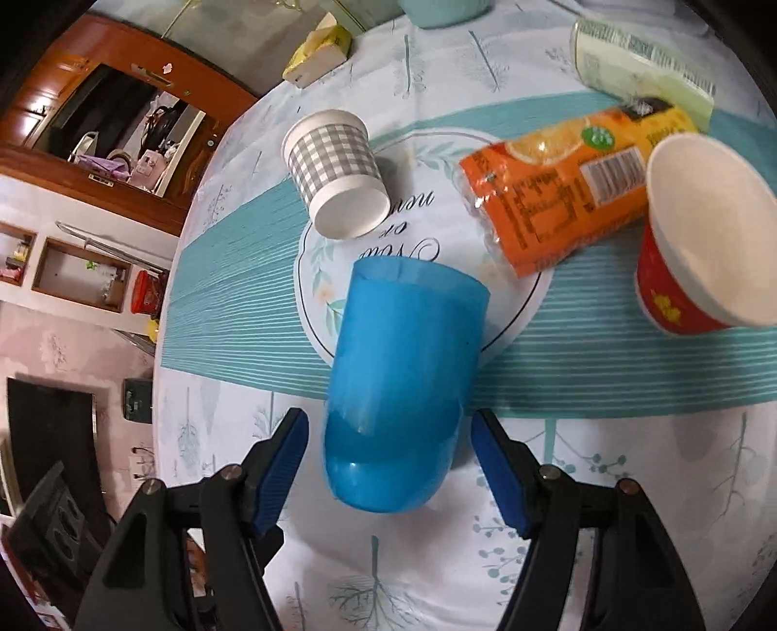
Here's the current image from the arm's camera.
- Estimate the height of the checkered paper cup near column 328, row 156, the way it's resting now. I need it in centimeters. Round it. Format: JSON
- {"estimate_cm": 7}
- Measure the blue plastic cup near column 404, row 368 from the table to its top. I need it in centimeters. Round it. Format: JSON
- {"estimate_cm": 7}
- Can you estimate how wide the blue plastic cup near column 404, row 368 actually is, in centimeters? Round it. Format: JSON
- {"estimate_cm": 6}
